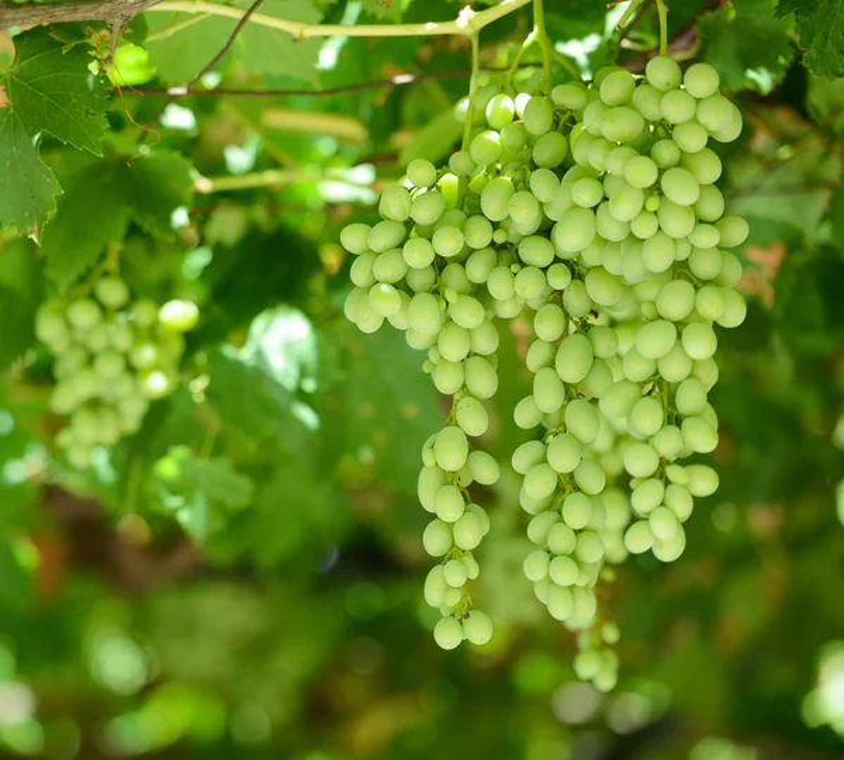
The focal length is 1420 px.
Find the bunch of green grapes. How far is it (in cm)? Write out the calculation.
Position in the image: (594, 315)
Endpoints: (577, 670), (583, 85)
Apparent span = sqrt((583 - 577)^2 + (670 - 85)^2) = 585 px
Physical span ≈ 28.5 cm
Distance = focal length * physical span / apparent span = 1420 * 28.5 / 585 = 69.2 cm
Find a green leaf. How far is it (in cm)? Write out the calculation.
Position in the image: (113, 209)
Endpoints: (44, 255), (184, 159)
Apparent span = sqrt((184 - 44)^2 + (255 - 159)^2) = 170 px
Physical span ≈ 10.5 cm
Distance = focal length * physical span / apparent span = 1420 * 10.5 / 170 = 87.7 cm
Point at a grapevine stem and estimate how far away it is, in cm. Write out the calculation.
Position in the image: (471, 87)
Endpoints: (466, 149), (477, 33)
Apparent span = sqrt((477 - 466)^2 + (149 - 33)^2) = 117 px
Physical span ≈ 6.0 cm
Distance = focal length * physical span / apparent span = 1420 * 6.0 / 117 = 72.8 cm
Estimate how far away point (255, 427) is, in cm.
93.8
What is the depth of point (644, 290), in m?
0.694
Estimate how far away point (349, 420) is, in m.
1.032
